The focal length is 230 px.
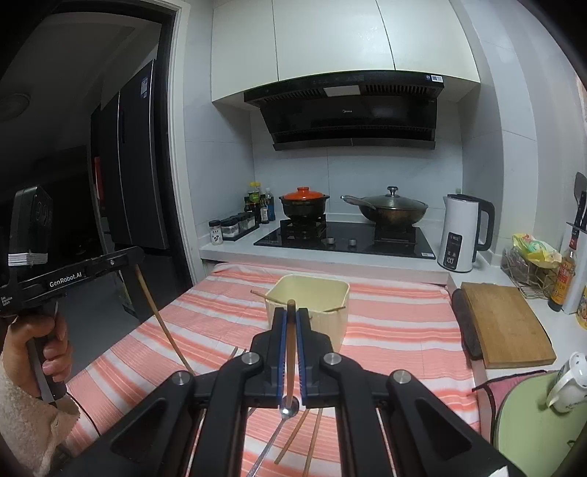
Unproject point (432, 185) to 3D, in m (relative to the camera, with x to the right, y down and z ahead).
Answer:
(0.790, -0.378, 1.022)

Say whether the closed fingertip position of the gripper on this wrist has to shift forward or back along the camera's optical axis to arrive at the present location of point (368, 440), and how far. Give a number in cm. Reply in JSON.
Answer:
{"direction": "back", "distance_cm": 9.0}

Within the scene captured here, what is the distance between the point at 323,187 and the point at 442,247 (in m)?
0.81

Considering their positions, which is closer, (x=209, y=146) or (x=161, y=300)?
(x=209, y=146)

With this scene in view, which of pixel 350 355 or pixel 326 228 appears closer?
pixel 350 355

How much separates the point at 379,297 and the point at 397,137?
82.3cm

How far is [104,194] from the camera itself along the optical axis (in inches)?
48.55

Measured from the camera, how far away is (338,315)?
413 millimetres

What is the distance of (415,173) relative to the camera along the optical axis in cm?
104.2

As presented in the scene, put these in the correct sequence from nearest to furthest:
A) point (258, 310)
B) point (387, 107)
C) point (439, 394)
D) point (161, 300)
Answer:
1. point (439, 394)
2. point (258, 310)
3. point (387, 107)
4. point (161, 300)

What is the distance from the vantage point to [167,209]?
2.979 feet

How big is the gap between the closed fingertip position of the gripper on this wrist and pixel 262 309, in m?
0.53

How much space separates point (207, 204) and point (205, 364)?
0.81 meters

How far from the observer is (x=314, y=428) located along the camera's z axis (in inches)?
11.39

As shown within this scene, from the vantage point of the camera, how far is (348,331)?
51.4 cm

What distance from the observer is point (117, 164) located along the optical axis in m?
1.04

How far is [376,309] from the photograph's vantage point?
1.913 ft

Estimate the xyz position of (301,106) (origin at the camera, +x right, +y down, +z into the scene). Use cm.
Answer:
(5.8, -73.3, 95.6)

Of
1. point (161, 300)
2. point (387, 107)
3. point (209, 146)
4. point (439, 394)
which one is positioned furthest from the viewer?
point (161, 300)

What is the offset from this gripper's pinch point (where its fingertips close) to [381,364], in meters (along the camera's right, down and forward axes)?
(0.190, 0.195, 0.272)

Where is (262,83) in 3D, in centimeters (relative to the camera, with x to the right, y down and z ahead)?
(-12.5, -77.5, 81.1)

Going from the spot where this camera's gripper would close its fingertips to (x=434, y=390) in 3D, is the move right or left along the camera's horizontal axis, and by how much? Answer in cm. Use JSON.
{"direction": "right", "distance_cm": 27.3}

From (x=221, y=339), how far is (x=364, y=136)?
1095 mm

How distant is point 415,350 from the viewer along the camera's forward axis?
413 millimetres

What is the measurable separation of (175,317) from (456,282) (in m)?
0.86

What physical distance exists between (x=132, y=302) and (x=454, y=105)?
8.782ft

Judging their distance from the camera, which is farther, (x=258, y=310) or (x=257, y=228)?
(x=257, y=228)
